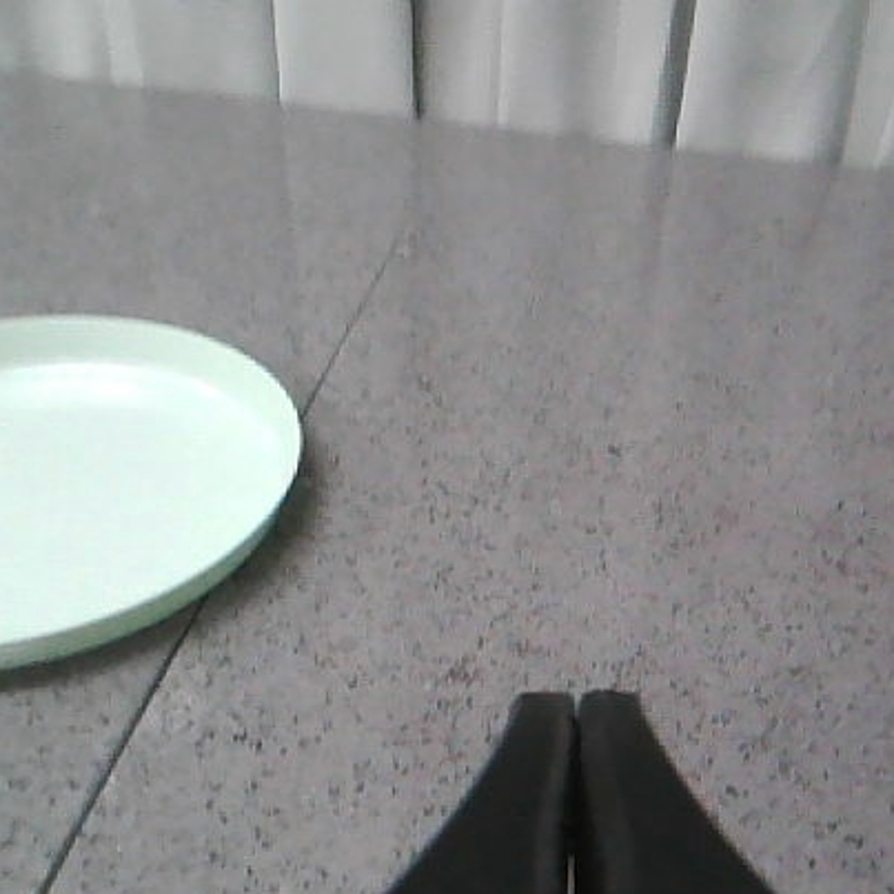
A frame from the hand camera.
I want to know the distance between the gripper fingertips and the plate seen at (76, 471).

Estimated at 321 mm.

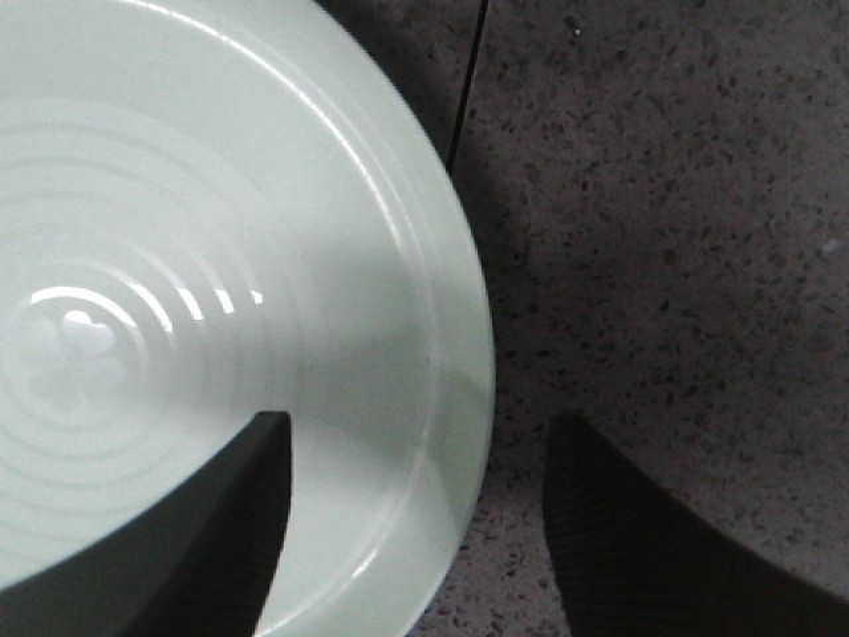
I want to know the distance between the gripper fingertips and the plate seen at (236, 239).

Estimated at 64 mm.

